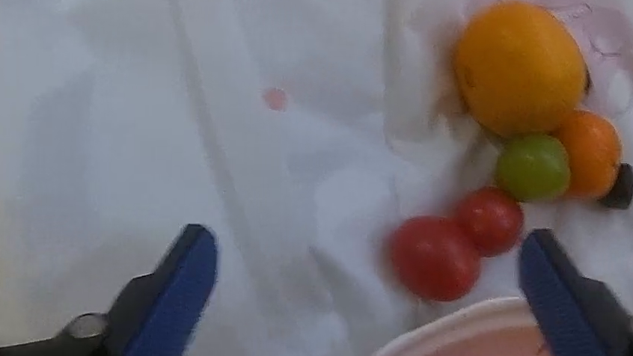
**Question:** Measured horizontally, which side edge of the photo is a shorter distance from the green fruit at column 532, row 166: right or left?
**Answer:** Right.

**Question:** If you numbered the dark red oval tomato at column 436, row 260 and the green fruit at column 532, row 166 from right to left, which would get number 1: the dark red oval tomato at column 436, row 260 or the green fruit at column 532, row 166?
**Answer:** The green fruit.

